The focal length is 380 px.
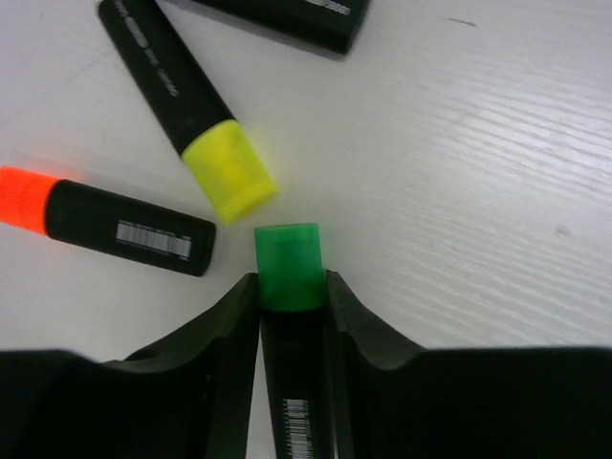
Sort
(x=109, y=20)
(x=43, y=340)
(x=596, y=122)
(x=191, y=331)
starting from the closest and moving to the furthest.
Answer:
(x=191, y=331) → (x=596, y=122) → (x=109, y=20) → (x=43, y=340)

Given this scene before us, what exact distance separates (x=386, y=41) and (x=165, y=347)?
0.125 metres

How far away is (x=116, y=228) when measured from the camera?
0.155 m

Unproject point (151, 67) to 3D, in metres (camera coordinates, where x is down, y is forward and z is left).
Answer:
(-0.063, 0.142, 0.059)

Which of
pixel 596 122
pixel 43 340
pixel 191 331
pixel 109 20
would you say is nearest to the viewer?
pixel 191 331

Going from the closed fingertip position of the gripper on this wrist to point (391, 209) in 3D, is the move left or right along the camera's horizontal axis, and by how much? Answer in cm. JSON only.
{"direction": "right", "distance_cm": 3.7}

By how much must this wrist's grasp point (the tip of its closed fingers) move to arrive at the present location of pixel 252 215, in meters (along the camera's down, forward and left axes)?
(-0.026, 0.006, 0.017)

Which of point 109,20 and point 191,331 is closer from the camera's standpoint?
point 191,331

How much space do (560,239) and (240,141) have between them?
0.394 ft

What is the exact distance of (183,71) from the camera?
5.56 inches

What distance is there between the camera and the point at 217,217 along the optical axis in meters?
0.159

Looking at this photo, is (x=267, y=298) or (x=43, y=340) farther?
(x=43, y=340)

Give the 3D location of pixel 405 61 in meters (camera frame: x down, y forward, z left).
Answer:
(-0.062, 0.136, -0.036)

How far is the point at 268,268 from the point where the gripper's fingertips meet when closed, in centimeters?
1.9

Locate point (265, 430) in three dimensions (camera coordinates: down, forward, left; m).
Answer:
(0.088, 0.166, 0.019)

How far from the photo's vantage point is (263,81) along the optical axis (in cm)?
14.8

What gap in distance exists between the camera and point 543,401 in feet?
0.100

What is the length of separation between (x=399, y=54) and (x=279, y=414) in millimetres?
140

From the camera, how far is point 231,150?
13.9 centimetres

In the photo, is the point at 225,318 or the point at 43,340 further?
the point at 43,340

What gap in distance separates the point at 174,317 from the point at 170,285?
0.015 meters

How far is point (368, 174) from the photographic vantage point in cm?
14.3

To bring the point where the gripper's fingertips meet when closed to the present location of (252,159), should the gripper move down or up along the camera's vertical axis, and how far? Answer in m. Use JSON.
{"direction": "up", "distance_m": 0.046}

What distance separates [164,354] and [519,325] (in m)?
0.125

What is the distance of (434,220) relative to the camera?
0.460 feet

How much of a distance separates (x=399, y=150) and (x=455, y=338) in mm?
75

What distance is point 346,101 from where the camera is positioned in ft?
0.466
